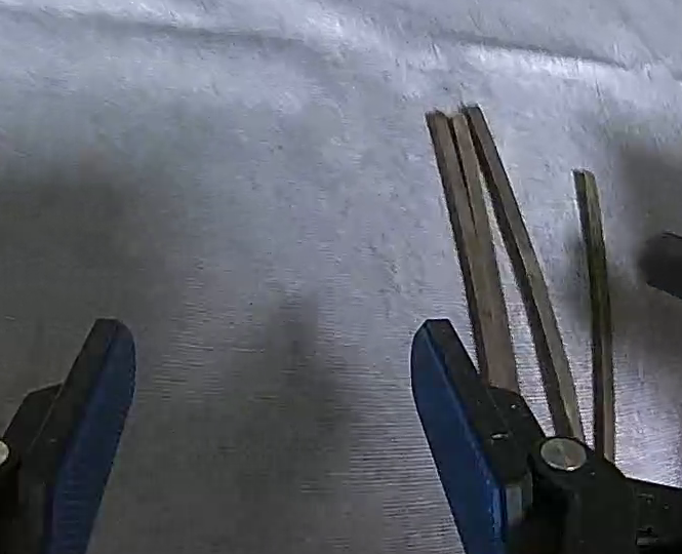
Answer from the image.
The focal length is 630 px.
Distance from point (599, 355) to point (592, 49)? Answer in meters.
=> about 0.166 meters
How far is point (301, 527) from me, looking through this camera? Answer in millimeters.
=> about 165 millimeters
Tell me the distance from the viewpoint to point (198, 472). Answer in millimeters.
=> about 162 millimeters
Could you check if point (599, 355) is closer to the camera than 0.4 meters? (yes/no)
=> yes
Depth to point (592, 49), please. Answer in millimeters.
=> about 293 millimeters
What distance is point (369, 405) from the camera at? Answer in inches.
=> about 7.3 inches
